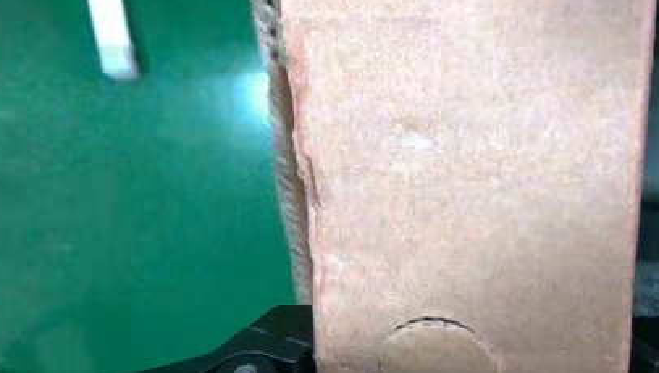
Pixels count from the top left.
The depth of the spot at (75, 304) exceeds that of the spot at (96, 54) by 0.8 ft.
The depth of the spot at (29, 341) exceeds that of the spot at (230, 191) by 1.3 ft.
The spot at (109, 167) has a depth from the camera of 4.4 ft.
